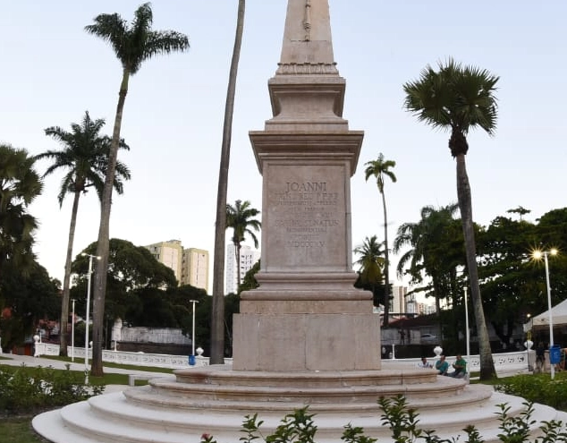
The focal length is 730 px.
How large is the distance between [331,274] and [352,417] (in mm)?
3149

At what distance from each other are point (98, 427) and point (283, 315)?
3.21m

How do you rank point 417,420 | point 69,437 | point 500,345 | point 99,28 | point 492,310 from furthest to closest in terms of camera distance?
point 500,345
point 492,310
point 99,28
point 69,437
point 417,420

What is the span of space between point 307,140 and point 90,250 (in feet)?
208

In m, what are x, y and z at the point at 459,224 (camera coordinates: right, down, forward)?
(13.29, 0.19, 54.51)

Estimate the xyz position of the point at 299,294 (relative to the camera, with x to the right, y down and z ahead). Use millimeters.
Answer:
(237, 1092, 10849)

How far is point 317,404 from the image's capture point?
28.4 feet

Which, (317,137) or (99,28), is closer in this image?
(317,137)

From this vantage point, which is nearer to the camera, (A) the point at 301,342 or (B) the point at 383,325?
(A) the point at 301,342

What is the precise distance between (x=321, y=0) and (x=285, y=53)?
122 centimetres

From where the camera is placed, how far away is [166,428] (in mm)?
8183

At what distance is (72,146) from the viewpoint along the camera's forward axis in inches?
1690

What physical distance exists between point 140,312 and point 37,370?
188 feet

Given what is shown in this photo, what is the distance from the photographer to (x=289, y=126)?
1165 cm

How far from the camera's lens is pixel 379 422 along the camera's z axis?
26.7ft

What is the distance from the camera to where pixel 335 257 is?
11.3 metres

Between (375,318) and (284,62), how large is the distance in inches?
188

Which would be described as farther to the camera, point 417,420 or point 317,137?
point 317,137

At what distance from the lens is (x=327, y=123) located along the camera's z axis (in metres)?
11.7

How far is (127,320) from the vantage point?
233 ft

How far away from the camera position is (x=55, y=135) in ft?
141

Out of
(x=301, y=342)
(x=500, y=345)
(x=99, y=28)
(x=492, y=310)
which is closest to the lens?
(x=301, y=342)

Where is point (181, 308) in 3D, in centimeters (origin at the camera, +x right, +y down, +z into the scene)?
(-1030, 873, 7365)
